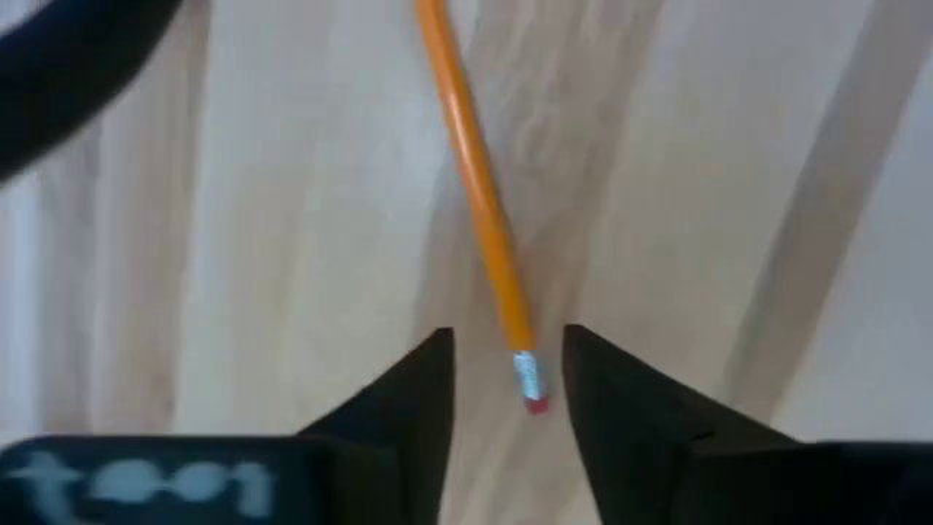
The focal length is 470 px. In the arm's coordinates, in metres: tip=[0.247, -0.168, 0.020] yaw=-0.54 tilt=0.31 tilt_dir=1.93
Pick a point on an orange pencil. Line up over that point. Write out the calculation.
Orange pencil: at (474, 197)
Where the gripper would land: (528, 316)
Offset right in the picture ≈ -0.016 m
Offset up in the picture ≈ 0.034 m
Picture right, in the arm's axes = (cos(yaw), sin(yaw)) = (cos(-0.54), sin(-0.54)) = (0.858, -0.514)
Picture up, in the arm's axes = (-sin(yaw), cos(yaw)) = (0.514, 0.858)
Move = offset right × picture right + offset up × picture up = -0.016 × (0.858, -0.514) + 0.034 × (0.514, 0.858) = (0.004, 0.037) m
New position = tip + move = (0.247, -0.168) + (0.004, 0.037) = (0.251, -0.131) m
Distance to move = √(0.004² + 0.037²) = 0.037 m
Lined up before moving (within 0.02 m)? 0.037 ≥ 0.02, so no
